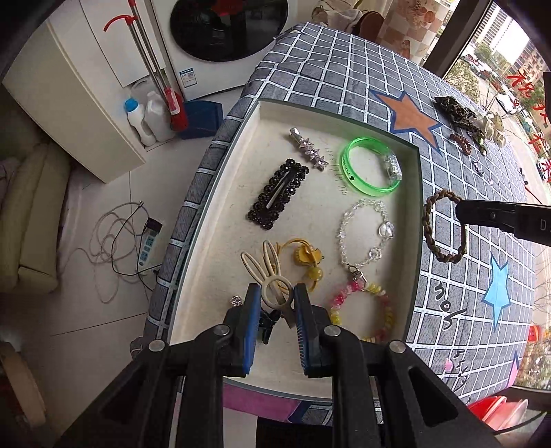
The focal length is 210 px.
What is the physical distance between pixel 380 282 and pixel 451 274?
0.123 metres

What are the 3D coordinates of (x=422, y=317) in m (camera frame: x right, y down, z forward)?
(0.170, 0.097, 0.195)

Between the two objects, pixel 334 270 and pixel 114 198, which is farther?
pixel 114 198

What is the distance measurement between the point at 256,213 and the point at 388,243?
0.147 metres

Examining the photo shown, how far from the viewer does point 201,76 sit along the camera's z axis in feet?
2.544

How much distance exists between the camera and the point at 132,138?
71.9 centimetres

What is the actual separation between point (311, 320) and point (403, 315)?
149mm

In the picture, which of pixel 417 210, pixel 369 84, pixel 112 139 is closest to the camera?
pixel 417 210

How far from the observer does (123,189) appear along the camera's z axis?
2.676 feet

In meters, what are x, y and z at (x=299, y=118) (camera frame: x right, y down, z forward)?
(0.027, -0.144, 0.232)

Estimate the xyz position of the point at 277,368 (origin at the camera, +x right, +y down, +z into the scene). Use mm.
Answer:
(0, 129, 179)

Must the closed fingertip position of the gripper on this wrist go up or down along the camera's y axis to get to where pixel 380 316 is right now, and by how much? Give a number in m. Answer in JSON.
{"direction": "down", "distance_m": 0.050}

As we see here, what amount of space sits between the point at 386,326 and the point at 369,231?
10.4 cm

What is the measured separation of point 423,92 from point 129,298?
3.850 ft

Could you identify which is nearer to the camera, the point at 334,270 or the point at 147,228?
the point at 334,270

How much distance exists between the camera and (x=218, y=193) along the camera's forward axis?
0.658ft

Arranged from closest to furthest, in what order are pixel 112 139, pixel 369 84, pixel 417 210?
pixel 417 210
pixel 369 84
pixel 112 139

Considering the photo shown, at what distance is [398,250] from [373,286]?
0.055 meters

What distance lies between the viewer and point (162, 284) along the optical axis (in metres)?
0.191

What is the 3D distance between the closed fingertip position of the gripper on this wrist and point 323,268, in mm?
85

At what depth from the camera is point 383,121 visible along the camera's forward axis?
261 mm

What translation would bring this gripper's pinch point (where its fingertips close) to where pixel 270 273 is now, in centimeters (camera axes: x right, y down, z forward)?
(-0.4, -1.1, 0.1)

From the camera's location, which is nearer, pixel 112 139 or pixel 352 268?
pixel 352 268

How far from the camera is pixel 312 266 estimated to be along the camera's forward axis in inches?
7.92

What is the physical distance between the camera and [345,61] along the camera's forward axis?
297 millimetres

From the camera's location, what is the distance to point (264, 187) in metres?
0.213

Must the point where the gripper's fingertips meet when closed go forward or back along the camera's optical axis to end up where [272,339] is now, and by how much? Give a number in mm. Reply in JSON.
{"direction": "forward", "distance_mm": 55}
